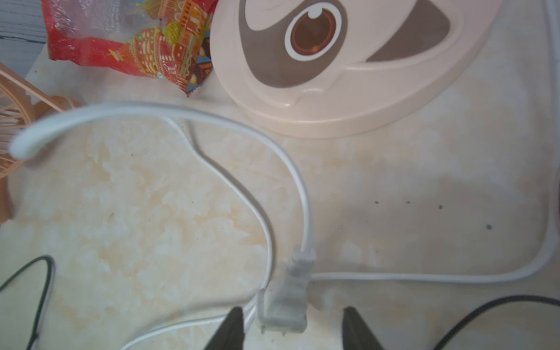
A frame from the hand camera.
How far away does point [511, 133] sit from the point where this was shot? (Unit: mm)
111 mm.
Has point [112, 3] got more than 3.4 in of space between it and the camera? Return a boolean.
true
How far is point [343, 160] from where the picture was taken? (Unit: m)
0.141 m, roughly.
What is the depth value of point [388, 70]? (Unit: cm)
Depth: 11.9 cm.
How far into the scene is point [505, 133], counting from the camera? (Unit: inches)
Close to 4.4 in.
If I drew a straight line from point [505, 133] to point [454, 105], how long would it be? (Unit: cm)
Roughly 2.8 cm.
